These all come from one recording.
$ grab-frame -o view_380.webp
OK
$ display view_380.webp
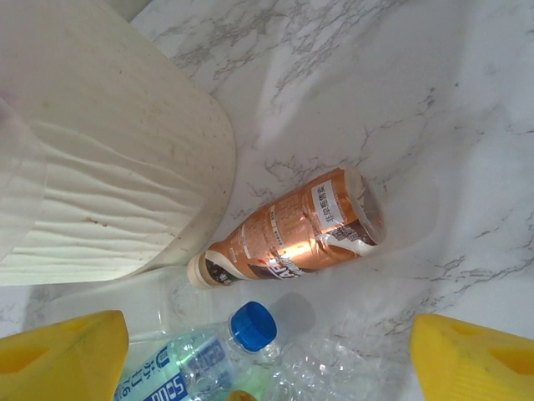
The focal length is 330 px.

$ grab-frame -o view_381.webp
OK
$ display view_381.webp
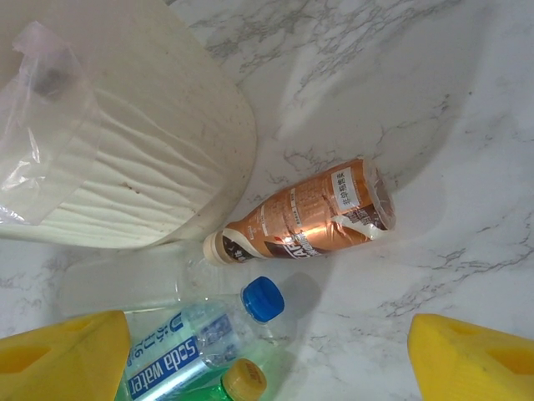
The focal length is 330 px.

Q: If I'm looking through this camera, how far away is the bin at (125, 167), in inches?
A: 8.4
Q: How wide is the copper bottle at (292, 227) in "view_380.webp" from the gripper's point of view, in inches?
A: 2.2
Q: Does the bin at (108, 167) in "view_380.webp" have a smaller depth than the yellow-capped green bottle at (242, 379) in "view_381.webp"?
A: yes
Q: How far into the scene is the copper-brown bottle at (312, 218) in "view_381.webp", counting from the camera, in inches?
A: 8.9
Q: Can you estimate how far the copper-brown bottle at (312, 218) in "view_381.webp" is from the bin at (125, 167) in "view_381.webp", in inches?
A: 5.1
